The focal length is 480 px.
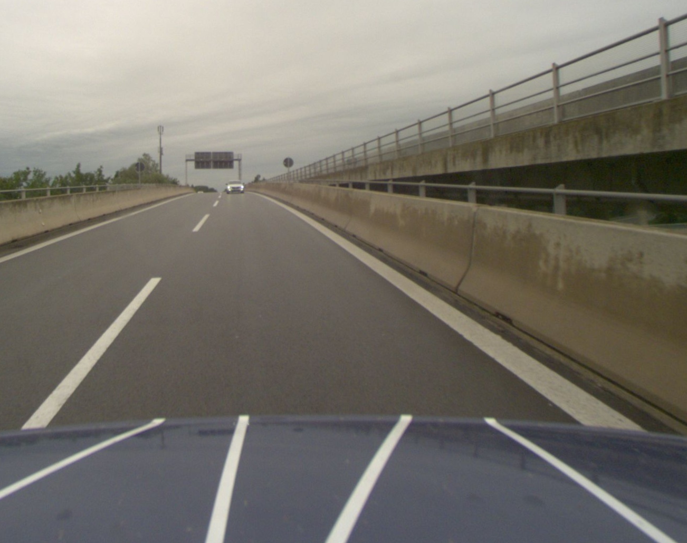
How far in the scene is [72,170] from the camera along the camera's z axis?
42166mm

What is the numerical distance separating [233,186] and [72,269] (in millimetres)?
41197

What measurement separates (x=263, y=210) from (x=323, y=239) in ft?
31.4

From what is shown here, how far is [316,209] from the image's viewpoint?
16419 mm

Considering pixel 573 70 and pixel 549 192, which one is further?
pixel 549 192

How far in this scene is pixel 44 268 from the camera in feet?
27.6

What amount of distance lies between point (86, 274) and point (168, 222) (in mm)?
8670

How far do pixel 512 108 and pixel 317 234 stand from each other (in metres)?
5.35

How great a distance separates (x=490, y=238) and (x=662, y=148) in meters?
3.50

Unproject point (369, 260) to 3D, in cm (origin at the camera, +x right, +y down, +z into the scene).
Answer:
(38, -24, 916)

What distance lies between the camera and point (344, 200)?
12394 millimetres

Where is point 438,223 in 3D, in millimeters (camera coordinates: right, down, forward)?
(1168, -663, 6713)

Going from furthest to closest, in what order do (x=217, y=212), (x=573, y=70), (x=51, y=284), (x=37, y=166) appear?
1. (x=37, y=166)
2. (x=217, y=212)
3. (x=573, y=70)
4. (x=51, y=284)

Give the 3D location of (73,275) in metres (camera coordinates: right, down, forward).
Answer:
(-4.73, 0.14, 7.79)

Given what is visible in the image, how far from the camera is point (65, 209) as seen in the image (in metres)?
14.0

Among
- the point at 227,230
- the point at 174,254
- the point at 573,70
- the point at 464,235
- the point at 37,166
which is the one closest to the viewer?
the point at 464,235

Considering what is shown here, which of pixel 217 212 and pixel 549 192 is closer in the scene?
pixel 549 192

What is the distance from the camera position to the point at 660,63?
7.25 m

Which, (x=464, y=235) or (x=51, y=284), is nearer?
(x=464, y=235)

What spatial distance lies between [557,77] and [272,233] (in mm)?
7420

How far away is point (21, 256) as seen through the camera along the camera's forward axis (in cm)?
968

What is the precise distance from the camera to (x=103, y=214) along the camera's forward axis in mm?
17876

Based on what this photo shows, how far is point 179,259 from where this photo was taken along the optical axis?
363 inches
